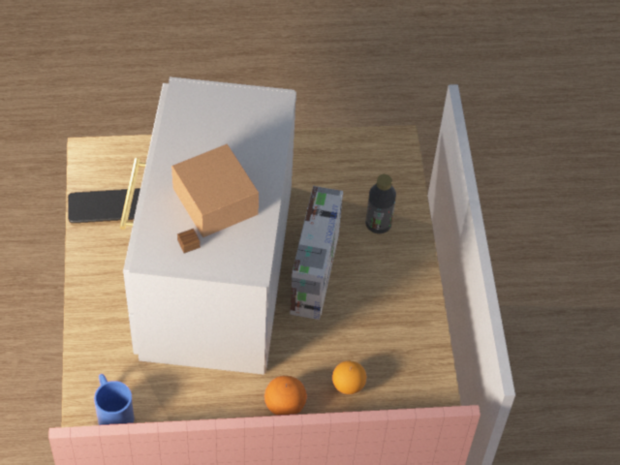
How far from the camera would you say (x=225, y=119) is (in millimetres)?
2616

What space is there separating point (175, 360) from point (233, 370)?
11.1 cm

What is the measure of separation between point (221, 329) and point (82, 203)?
0.50m

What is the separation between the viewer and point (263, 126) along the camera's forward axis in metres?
2.61

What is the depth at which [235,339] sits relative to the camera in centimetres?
256.3

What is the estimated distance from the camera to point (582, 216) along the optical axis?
383.8cm

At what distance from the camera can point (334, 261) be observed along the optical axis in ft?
9.23

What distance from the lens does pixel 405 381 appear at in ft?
8.74

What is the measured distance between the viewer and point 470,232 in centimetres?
277.3

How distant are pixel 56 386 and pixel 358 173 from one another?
103.4 cm

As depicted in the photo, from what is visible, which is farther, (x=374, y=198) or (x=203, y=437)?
(x=374, y=198)

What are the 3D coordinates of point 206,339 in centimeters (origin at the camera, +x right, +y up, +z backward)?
(-18.9, -19.6, -257.4)

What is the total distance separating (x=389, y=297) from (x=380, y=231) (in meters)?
0.15

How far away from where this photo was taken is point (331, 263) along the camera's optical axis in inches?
109.69

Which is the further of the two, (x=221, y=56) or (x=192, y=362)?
(x=221, y=56)

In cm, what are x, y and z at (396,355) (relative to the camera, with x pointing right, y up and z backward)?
(16.6, -23.5, -269.5)

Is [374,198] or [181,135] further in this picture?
[374,198]
